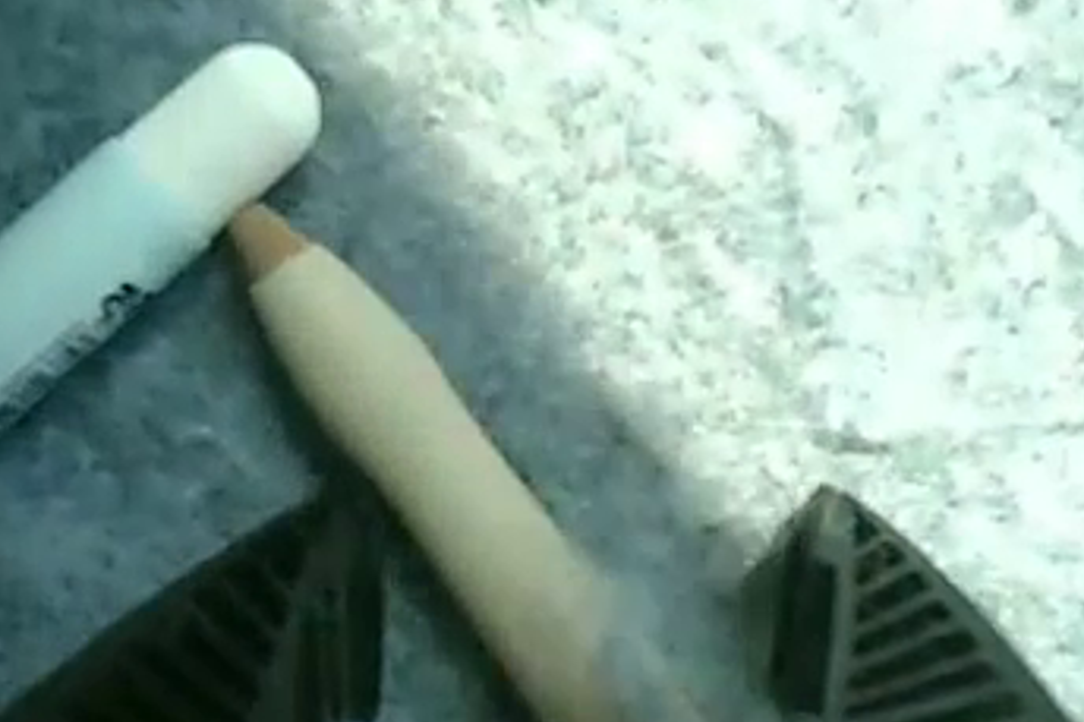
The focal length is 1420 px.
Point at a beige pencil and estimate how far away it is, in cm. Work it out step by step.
Pixel: (360, 367)
Edges: (473, 620), (571, 546)
Size in pixels = √((571 − 473)² + (620 − 546)²) = 123 px
Actual size ≈ 1.0 cm
Depth = focal length × actual size / size in pixels = 1420 × 1.0 / 123 = 11.5 cm
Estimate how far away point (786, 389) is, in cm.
12.7
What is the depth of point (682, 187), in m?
0.126
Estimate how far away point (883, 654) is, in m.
0.100
